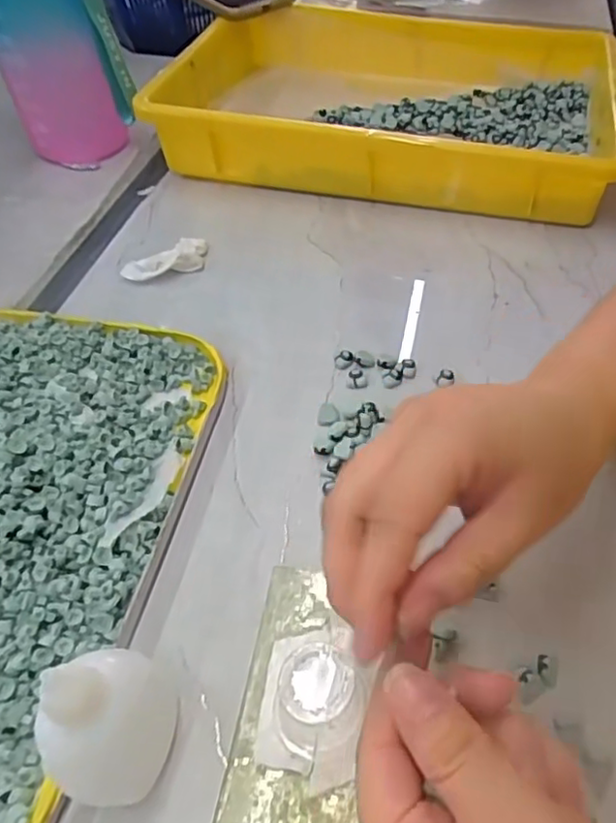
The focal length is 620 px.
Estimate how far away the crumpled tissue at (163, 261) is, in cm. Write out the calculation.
Edge pixels: (120, 270), (207, 250)
True size ≈ 6.2 cm
Size in the image = √((207 − 120)² + (270 − 250)²) = 89 px
Depth = focal length × true size / size in the image = 620 × 6.2 / 89 = 43.2 cm
